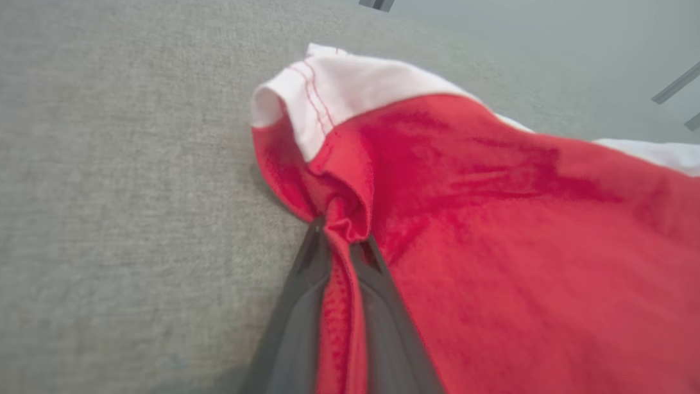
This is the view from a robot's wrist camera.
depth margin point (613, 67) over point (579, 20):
14.2cm
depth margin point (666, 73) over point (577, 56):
12.5cm
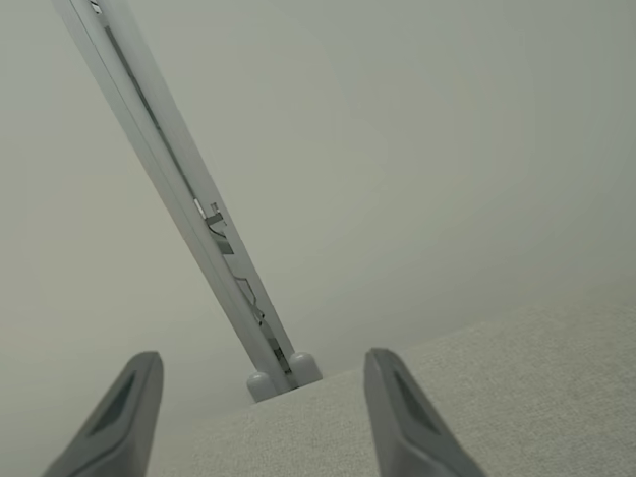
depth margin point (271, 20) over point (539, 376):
26.6cm
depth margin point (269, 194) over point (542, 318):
25.2cm
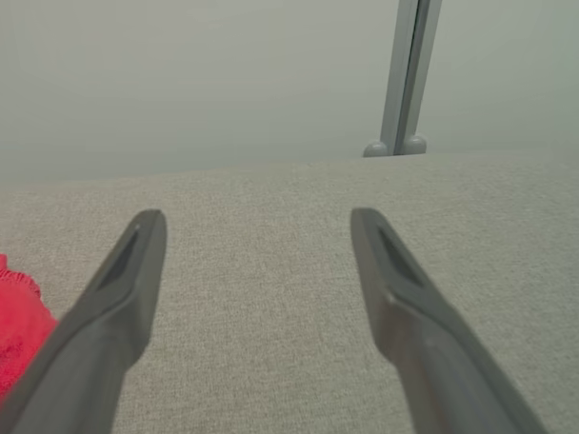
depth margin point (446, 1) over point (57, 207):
30.2cm
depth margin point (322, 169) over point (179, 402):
21.0cm
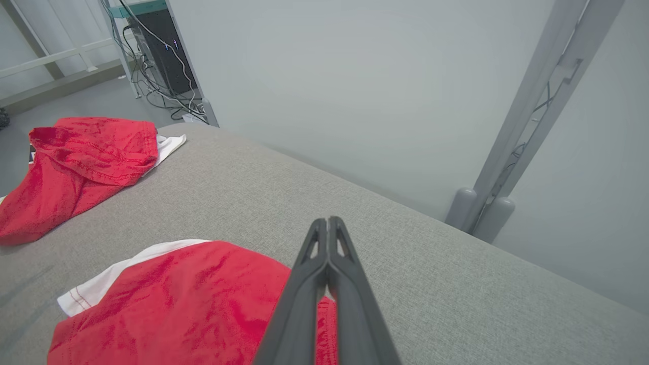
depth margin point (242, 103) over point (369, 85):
30.0cm
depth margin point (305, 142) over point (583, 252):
29.2cm
